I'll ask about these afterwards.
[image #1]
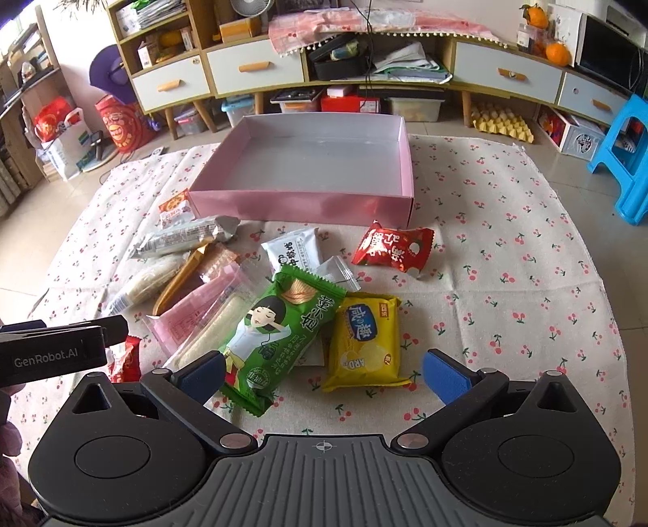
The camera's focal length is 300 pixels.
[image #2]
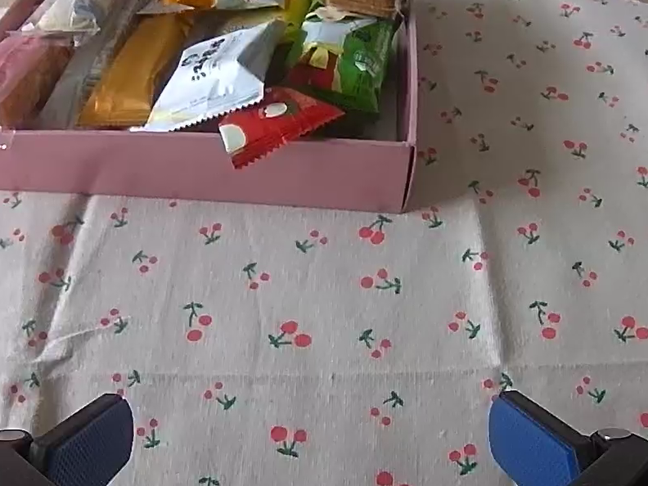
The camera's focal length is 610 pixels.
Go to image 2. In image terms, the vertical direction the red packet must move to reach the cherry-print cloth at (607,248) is down.
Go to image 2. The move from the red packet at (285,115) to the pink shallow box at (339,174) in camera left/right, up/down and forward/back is 0.9 in right, 0.9 in down and 0.7 in forward.
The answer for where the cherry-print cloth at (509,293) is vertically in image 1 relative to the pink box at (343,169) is down.
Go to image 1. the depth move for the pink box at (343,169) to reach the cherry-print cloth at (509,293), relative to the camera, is closer
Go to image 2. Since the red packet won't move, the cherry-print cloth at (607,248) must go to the left in the image to meet it.
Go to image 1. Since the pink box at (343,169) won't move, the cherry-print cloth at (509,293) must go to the left in the image to meet it.
